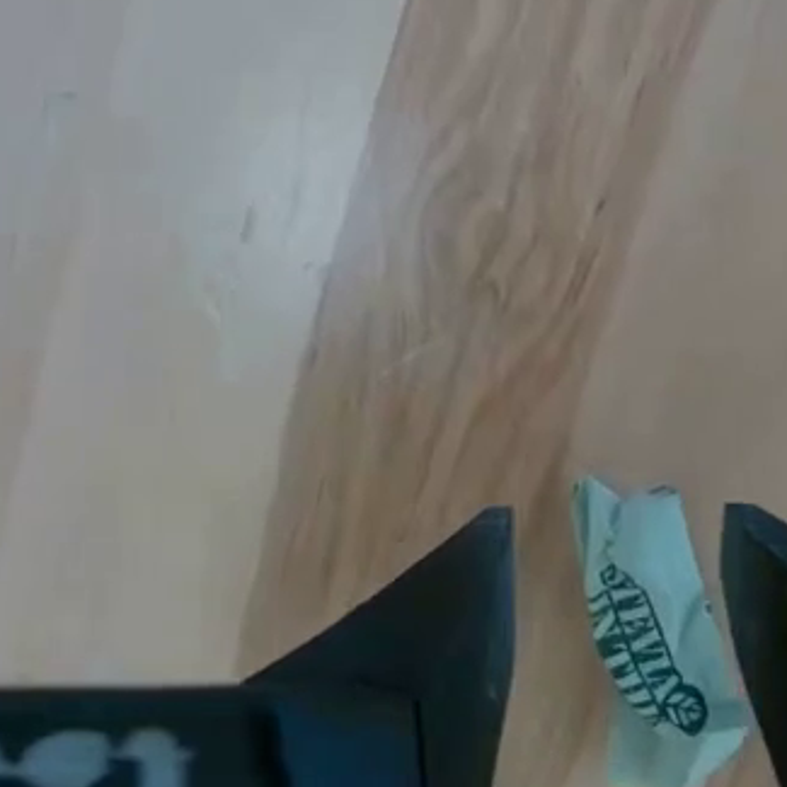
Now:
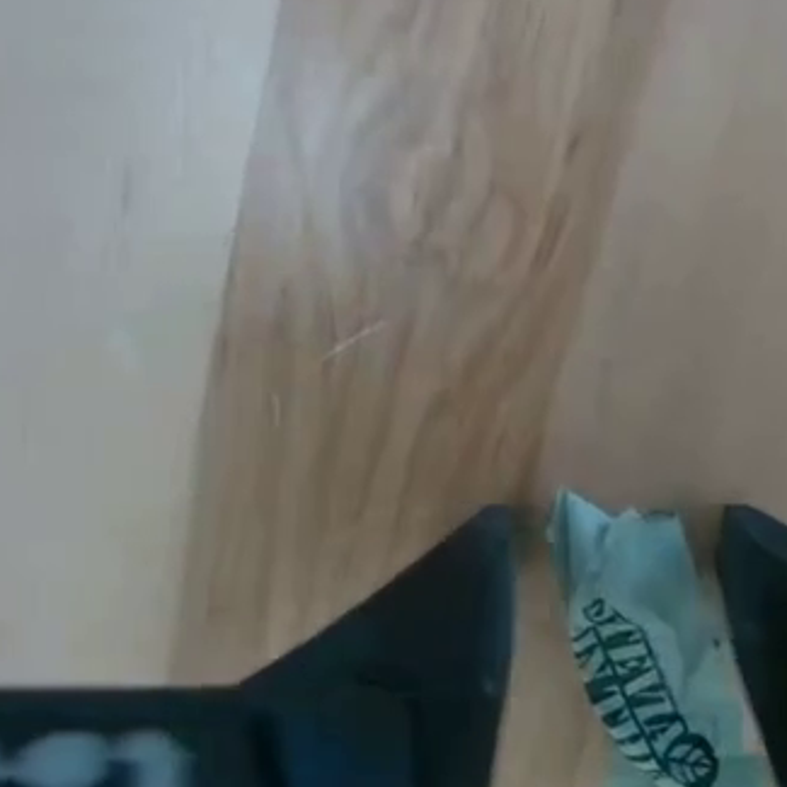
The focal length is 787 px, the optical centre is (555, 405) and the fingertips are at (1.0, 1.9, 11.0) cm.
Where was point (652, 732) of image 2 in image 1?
[653, 683]
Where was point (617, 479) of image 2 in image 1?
[627, 468]
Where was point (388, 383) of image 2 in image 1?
[446, 387]
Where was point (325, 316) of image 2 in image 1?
[398, 332]
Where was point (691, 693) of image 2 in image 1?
[685, 649]
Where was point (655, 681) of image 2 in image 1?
[656, 639]
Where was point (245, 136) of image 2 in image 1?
[346, 186]
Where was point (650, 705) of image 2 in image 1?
[651, 661]
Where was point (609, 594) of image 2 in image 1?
[620, 561]
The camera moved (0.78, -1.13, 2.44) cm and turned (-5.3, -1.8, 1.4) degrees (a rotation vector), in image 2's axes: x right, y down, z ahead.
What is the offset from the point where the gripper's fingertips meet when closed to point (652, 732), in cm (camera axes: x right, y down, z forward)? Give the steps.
Match in image 1: (653, 683)
Lens distortion: small
Without the rotation = (653, 683) rotated by (5.3, 1.8, -1.4) degrees = (681, 602)
Parallax in y = 602 - 732 = -130 px
Pixels from centre = 602 - 405 = 197 px
Depth = (focal length · move down - pixels from centre · move ahead) / parallax = (787 · (-1.13) - 197 · 2.44) / (-130) = (-889.31 - 480.68) / (-130) = -1369.99 / (-130) = 10.5 cm
Right of the camera = (x - centre x) · depth / focal length = (652 - 555) · 10.5 / 787 = 1.3 cm
Down from the camera = (y - centre y) · depth / focal length = (732 - 405) · 10.5 / 787 = 4.4 cm
From the fingertips = (right, down, depth) - fingertips = (1.3, 4.4, 10.5) - (1.0, 1.9, 11.0) = (0.3, 2.5, -0.5) cm
Would closing now pinch that exact spot? no
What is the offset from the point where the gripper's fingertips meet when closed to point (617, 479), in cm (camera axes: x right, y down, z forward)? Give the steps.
Match in image 1: (627, 468)
Lens distortion: small
Without the rotation = (627, 468) rotated by (5.3, 1.8, -1.4) degrees = (652, 393)
Parallax in y = 393 - 479 = -86 px
Pixels from centre = 393 - 405 = -12 px
Depth = (focal length · move down - pixels from centre · move ahead) / parallax = (787 · (-1.13) - (-12) · 2.44) / (-86) = (-889.31 - (-29.28)) / (-86) = -860.03 / (-86) = 10.0 cm
Right of the camera = (x - centre x) · depth / focal length = (617 - 555) · 10.0 / 787 = 0.8 cm
Down from the camera = (y - centre y) · depth / focal length = (479 - 405) · 10.0 / 787 = 0.9 cm
From the fingertips = (right, down, depth) - fingertips = (0.8, 0.9, 10.0) - (1.0, 1.9, 11.0) = (-0.2, -1.0, -1.0) cm
Would closing now pinch that exact spot? maybe
